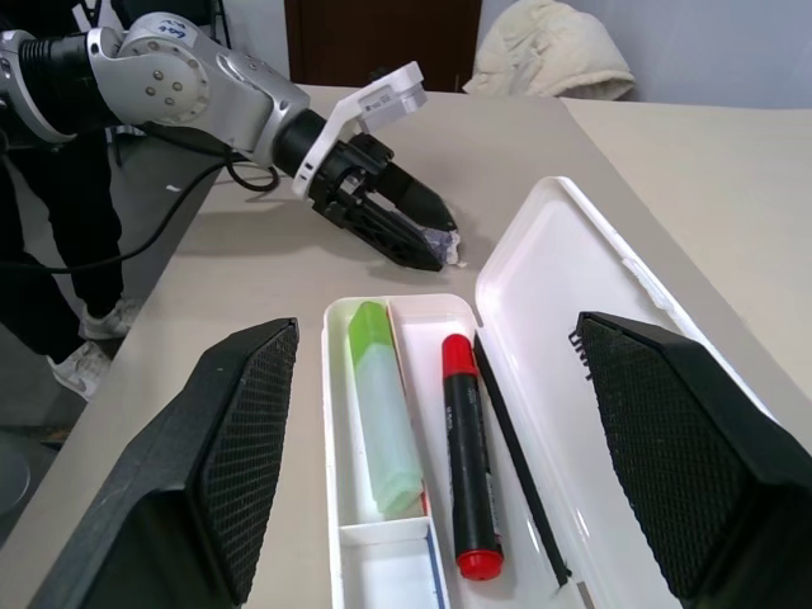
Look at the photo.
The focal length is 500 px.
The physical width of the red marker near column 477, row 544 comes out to 16 mm.
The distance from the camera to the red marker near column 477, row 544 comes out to 187 mm.
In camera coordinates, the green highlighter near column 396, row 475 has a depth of 203 mm.
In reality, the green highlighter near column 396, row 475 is 21 mm wide.
